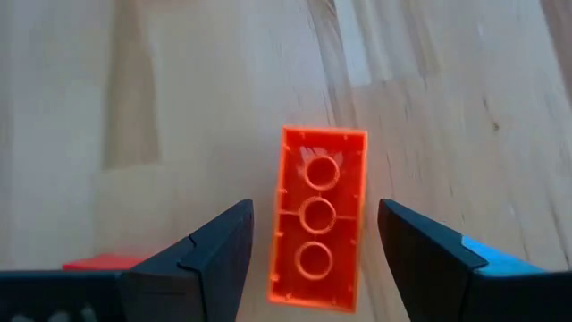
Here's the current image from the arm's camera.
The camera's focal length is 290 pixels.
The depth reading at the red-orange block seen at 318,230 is 4.0 inches.
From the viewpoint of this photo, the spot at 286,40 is 5.3 inches away.
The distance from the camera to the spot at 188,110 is 5.3 inches.
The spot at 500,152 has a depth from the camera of 4.6 inches.
